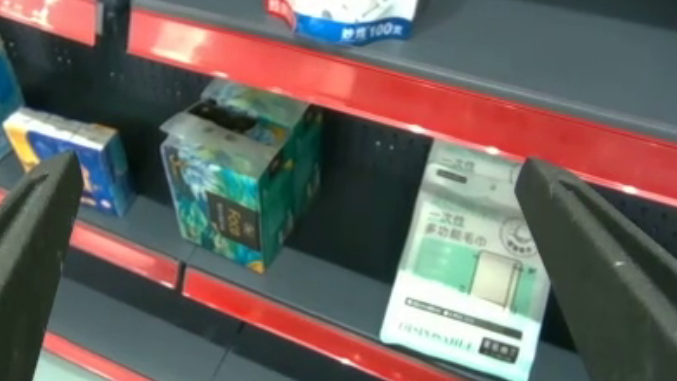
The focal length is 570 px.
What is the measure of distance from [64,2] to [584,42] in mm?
418

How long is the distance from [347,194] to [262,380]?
14.99 inches

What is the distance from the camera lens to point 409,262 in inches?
27.35

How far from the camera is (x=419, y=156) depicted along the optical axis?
33.04 inches

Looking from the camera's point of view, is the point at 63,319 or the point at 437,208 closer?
the point at 437,208

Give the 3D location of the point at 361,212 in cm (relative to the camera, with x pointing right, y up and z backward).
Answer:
(2.9, -3.2, -82.6)

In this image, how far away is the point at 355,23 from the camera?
16.64 inches

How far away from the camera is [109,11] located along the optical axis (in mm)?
455

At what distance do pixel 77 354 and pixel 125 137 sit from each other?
0.435m

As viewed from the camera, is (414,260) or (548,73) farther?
(414,260)

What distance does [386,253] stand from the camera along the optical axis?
78.4 cm

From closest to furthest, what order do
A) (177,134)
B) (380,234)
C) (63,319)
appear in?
(177,134) < (380,234) < (63,319)

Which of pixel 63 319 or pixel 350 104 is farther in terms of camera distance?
pixel 63 319

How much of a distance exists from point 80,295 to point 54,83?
40.5 cm

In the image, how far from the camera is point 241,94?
2.281 feet

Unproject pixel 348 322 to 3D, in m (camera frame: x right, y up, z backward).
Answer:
(0.010, -0.162, -0.703)

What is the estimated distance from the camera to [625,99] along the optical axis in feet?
1.357

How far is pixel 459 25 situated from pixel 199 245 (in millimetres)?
441

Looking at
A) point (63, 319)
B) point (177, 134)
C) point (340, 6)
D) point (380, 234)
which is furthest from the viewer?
point (63, 319)

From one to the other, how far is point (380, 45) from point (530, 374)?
0.462 meters

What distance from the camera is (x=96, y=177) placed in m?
0.703

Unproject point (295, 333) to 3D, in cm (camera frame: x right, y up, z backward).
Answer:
(-5.6, -17.9, -70.9)

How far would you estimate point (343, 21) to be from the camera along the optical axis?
421 millimetres
